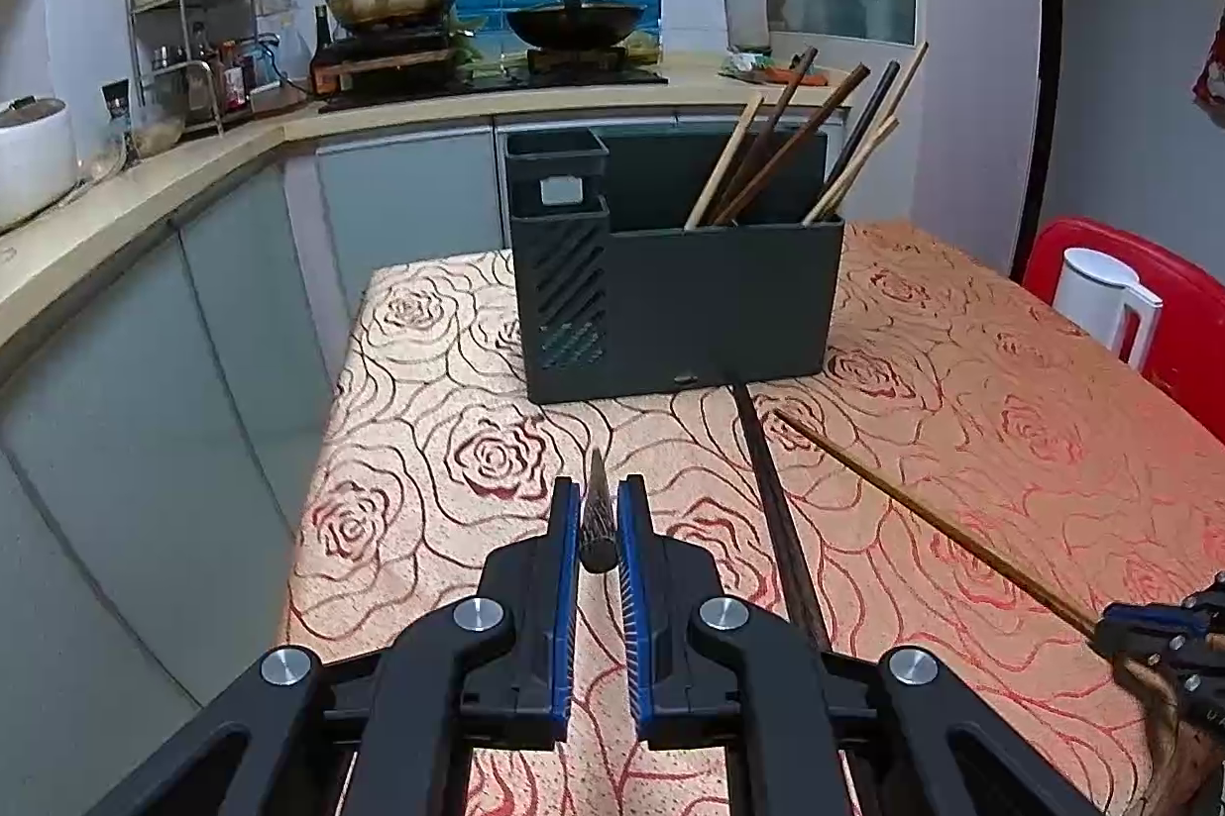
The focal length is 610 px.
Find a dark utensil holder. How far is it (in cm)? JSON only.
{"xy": [631, 305], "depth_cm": 37.2}
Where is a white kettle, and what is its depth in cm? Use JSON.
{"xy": [1099, 287], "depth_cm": 63.4}
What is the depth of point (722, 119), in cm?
117.8
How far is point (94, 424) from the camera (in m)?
0.499
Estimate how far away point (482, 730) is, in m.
0.065
